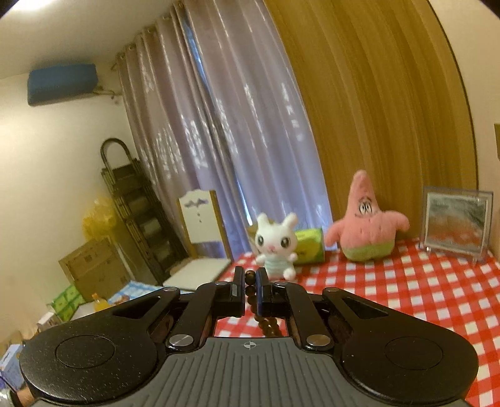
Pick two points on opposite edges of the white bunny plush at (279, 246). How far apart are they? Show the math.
Real span: about 11.2 cm
Endpoints: (256, 246), (296, 247)
Span in pixels = sqrt((296 - 256)^2 + (247 - 246)^2) = 40 px
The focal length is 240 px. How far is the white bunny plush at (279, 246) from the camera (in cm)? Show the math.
Distance from the camera = focal length * real span / span in pixels = 240 * 11.2 / 40 = 67.2 cm
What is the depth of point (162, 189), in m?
2.26
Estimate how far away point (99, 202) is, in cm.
176.0
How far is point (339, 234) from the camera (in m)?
0.61
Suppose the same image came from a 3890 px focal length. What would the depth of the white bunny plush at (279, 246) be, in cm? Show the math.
Distance from the camera = focal length * real span / span in pixels = 3890 * 11.2 / 40 = 1089.2 cm
